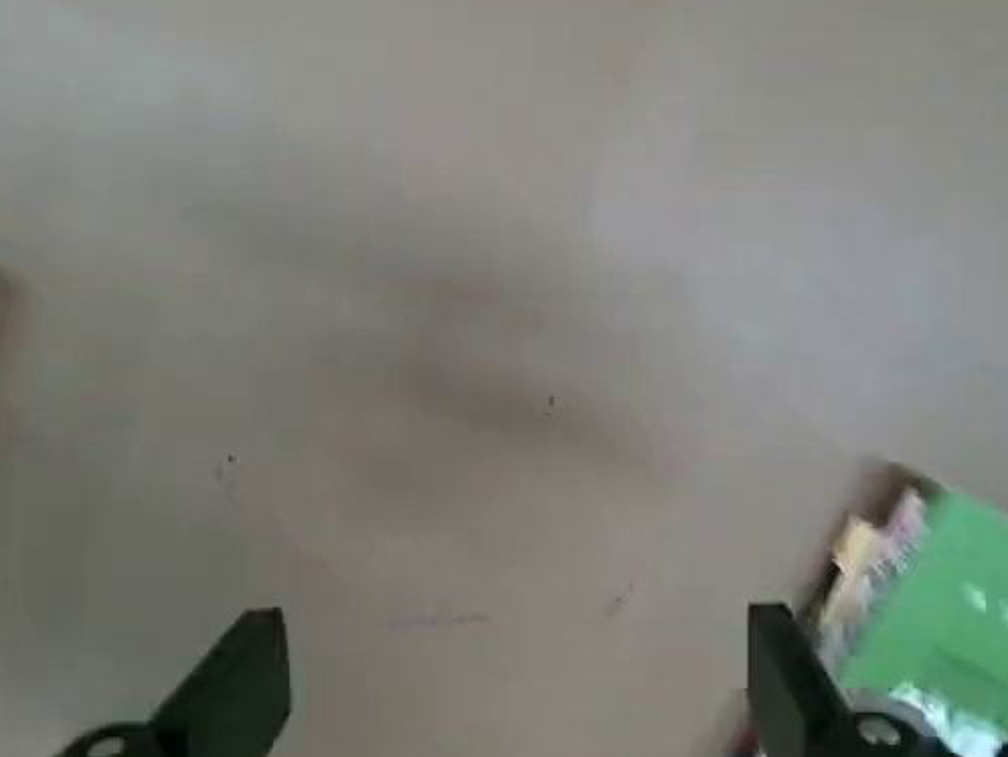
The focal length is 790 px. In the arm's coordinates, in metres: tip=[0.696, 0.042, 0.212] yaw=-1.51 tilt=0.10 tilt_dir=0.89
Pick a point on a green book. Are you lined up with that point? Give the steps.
Green book: at (1006, 634)
Where the gripper would land: (581, 432)
Offset right in the image: about 0.171 m
Offset up in the image: about -0.075 m
Image right, in the arm's axes = (cos(yaw), sin(yaw)) = (cos(-1.51), sin(-1.51)) = (0.061, -0.998)
Image up, in the arm's axes = (-sin(yaw), cos(yaw)) = (0.998, 0.061)
Move = offset right * image right + offset up * image up = 0.171 * (0.061, -0.998) + (-0.075) * (0.998, 0.061) = (-0.064, -0.175) m
Goal = tip + move = (0.696, 0.042) + (-0.064, -0.175) = (0.632, -0.133) m
Length of the move = sqrt((-0.064)^2 + (-0.175)^2) = 0.186 m
Lined up (within 0.02 m)? 0.186 >= 0.02, so no
